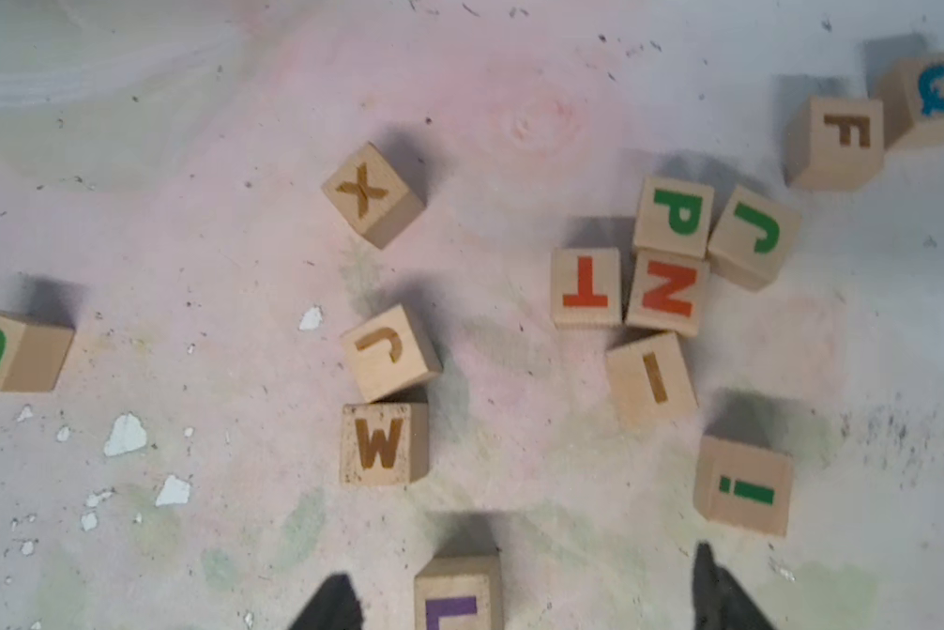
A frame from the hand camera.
- Tell me whether the light-wood letter block at (930, 91) is left or right of the end effector.
- Right.
- Tell me whether the small light-wood letter cube at (392, 358) is left or right of the end effector.
- Left.
- How far must the jaws travel forward to reach the level of the small light-wood letter cube at (392, 358)?
- 15.3 centimetres.
- Up or down relative to the camera picture to get the arm pointing at the light-wood letter block at (930, 91)?
- Up.
- Looking down the gripper's axis, how far ahead of the tips is the light-wood letter block at (930, 91)?
- 20.3 centimetres.
